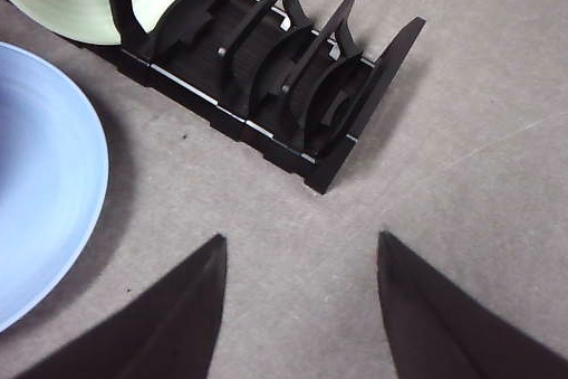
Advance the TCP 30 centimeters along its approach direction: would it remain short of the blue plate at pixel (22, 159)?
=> No
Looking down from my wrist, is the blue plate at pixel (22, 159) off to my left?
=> Yes
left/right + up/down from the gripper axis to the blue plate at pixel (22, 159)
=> Left: 17.1 centimeters; down: 5.7 centimeters
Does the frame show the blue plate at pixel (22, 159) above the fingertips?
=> Yes
